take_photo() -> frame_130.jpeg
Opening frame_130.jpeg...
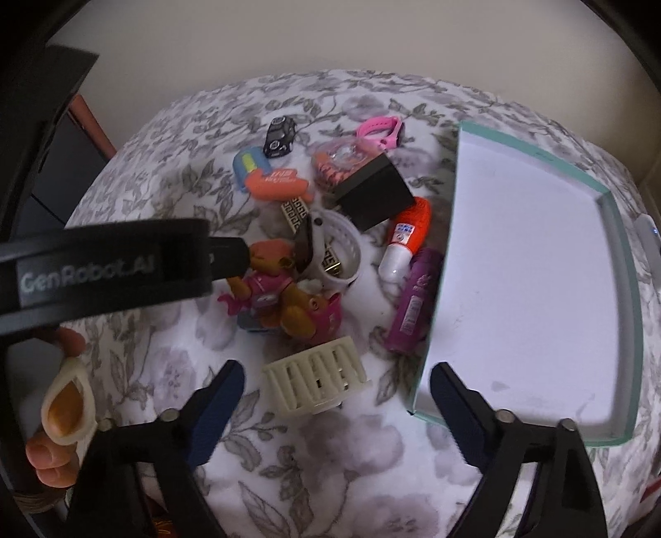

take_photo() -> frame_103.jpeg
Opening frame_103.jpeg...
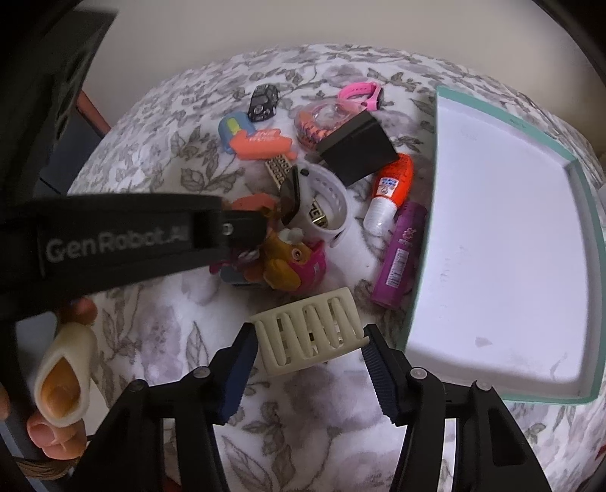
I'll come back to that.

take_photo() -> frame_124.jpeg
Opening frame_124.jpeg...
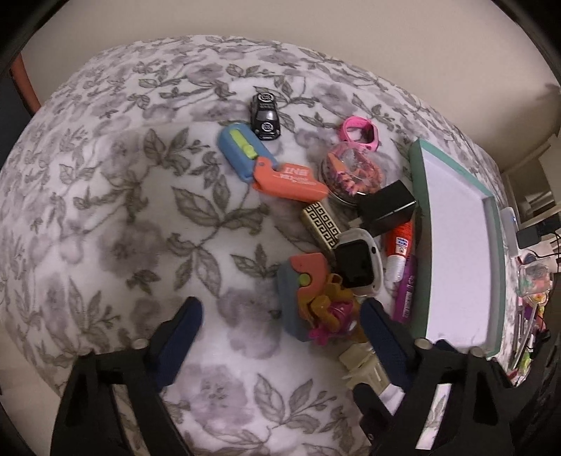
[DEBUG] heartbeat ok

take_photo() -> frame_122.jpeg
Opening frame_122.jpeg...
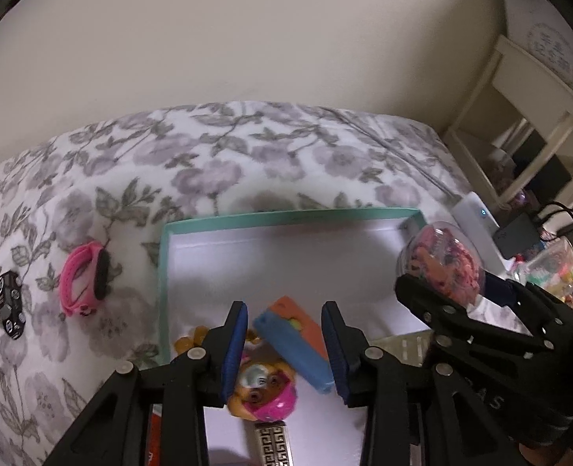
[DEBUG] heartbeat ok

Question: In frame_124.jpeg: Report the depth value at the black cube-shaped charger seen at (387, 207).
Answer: Looks like 173 mm.

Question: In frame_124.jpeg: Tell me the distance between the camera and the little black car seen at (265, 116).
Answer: The camera is 209 mm from the little black car seen at (265, 116).

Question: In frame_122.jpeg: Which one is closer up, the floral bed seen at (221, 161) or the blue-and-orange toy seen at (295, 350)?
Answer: The blue-and-orange toy is closer to the camera.

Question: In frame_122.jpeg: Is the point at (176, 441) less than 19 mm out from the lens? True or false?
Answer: False.

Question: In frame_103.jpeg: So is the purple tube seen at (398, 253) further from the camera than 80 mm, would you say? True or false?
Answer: True.

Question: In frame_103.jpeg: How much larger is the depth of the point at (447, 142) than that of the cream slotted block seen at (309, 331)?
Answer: Around 73 mm deeper.

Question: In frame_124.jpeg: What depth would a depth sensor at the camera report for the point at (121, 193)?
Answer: 179 mm, roughly.

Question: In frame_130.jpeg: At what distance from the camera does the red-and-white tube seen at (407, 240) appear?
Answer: I'd say 177 mm.

